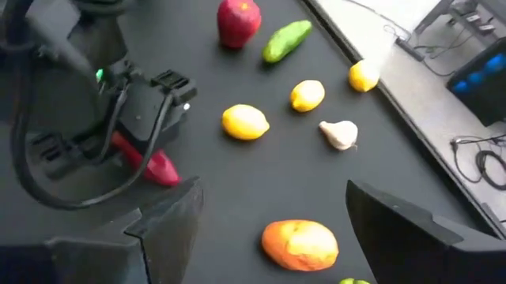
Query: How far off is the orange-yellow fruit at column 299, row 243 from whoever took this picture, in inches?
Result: It's roughly 11.5in from the lens.
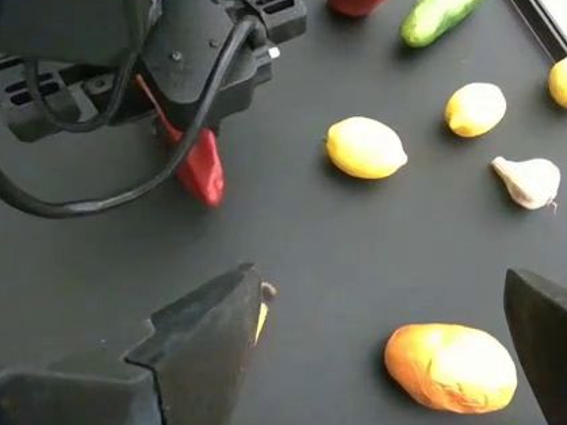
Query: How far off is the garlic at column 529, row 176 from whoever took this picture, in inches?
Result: It's roughly 16.2in from the lens.
